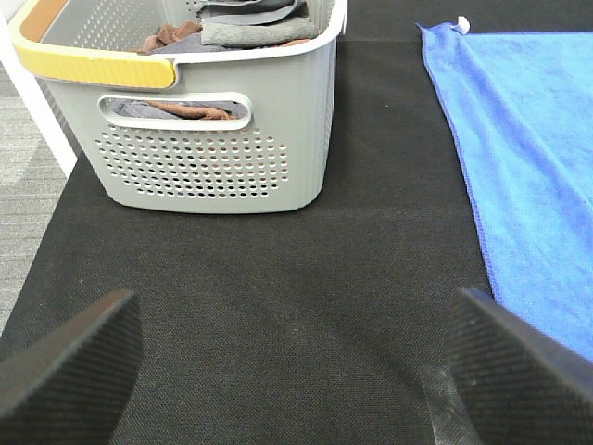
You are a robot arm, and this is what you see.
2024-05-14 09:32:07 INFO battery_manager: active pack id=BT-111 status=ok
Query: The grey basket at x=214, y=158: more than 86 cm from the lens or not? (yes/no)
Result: No
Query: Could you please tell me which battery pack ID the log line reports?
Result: The pack ID is BT-111.
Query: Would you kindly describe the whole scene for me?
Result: A light grey plastic basket with a yellow section on its rim sits on a black surface, holding grey and brown cloths. A blue cloth is spread out on the right side. Two dark, blurry gripper fingers appear at the lower left and lower right of the view.
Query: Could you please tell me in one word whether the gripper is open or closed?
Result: Open
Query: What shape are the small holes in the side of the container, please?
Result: The small holes look round.
